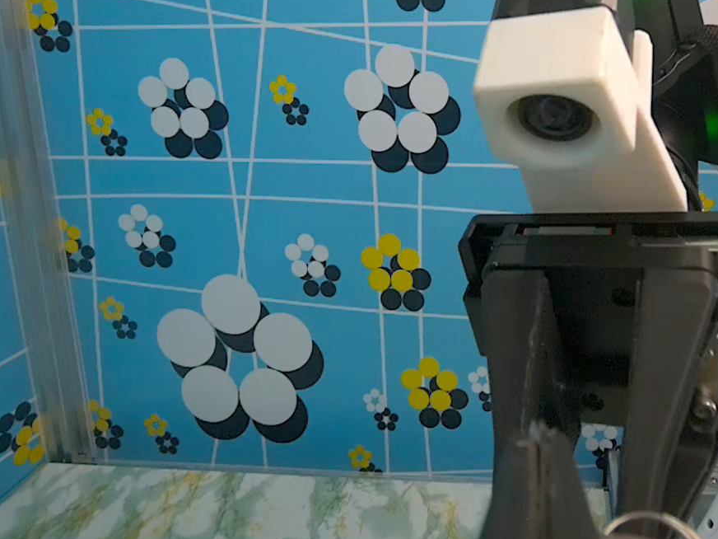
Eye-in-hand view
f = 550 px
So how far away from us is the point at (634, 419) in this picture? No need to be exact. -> The camera is 6 in from the point at (634, 419).
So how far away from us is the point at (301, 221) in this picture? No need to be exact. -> The camera is 30 in from the point at (301, 221).
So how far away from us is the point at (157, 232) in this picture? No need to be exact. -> The camera is 32 in from the point at (157, 232).
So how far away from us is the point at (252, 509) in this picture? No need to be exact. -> The camera is 30 in from the point at (252, 509).
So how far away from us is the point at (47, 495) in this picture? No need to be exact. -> The camera is 34 in from the point at (47, 495).
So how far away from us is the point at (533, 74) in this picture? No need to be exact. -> The camera is 4 in from the point at (533, 74).
